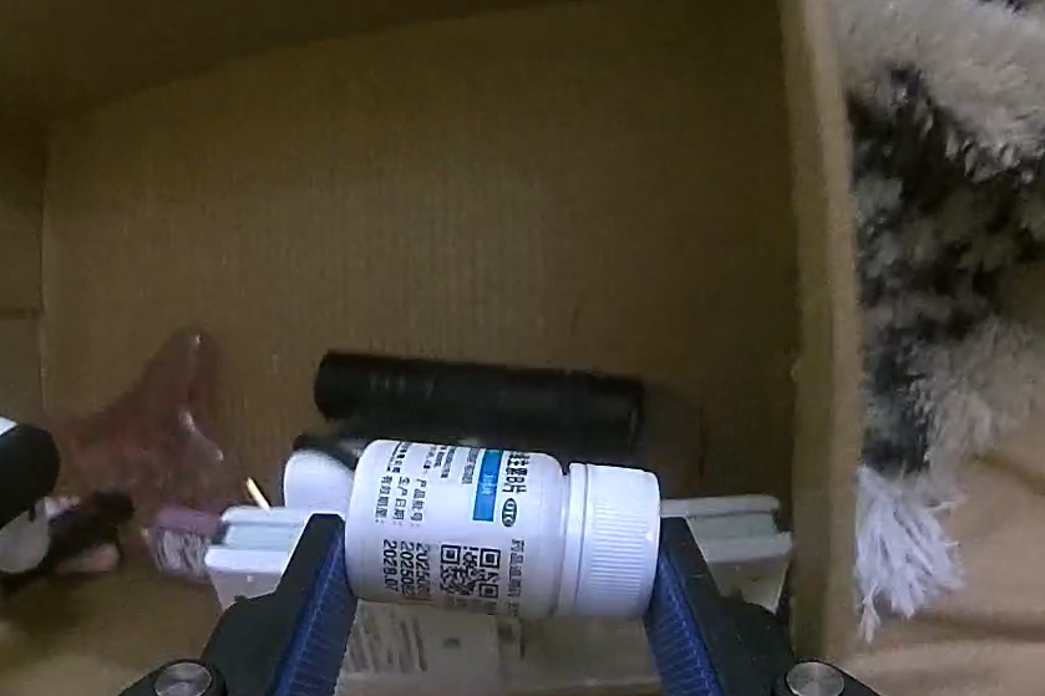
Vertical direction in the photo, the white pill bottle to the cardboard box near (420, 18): up.
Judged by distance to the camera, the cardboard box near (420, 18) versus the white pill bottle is farther.
